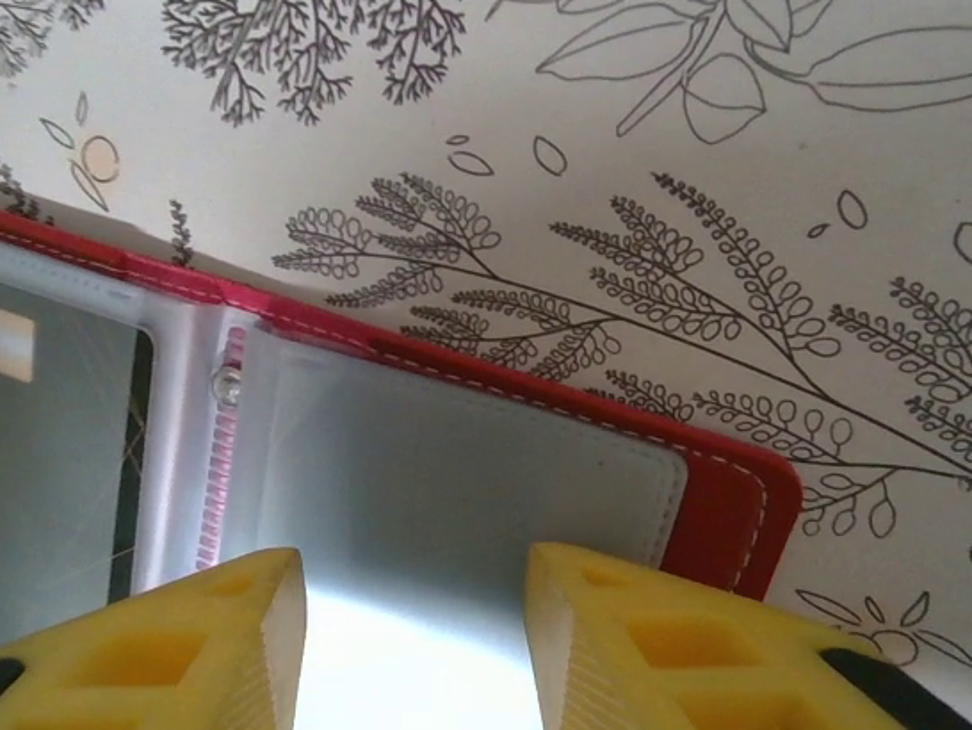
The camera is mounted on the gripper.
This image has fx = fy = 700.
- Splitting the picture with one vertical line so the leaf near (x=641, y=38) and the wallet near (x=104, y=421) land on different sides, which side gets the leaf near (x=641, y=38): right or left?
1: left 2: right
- 2
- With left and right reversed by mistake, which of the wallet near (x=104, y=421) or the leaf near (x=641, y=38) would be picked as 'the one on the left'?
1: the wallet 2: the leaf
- 2
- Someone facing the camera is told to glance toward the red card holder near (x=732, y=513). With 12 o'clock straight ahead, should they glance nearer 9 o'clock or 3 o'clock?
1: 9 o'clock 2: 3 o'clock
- 1
